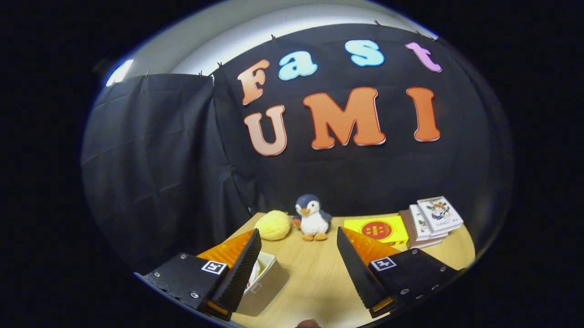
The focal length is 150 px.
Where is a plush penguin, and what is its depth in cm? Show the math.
Pixel: (312, 216)
Endpoints: (300, 220), (329, 214)
Size in the image = sqrt((329 - 300)^2 + (220 - 214)^2) = 30 px
Actual size: about 12.6 cm
Depth = focal length * actual size / size in the image = 150 * 12.6 / 30 = 63.0 cm
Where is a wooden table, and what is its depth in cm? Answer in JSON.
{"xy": [315, 278], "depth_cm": 36.3}
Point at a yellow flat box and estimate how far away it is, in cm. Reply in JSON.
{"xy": [378, 230], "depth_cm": 48.7}
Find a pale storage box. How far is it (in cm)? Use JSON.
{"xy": [264, 278], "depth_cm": 26.6}
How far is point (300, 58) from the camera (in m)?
0.645
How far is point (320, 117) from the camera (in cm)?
72.6
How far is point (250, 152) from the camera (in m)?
1.042
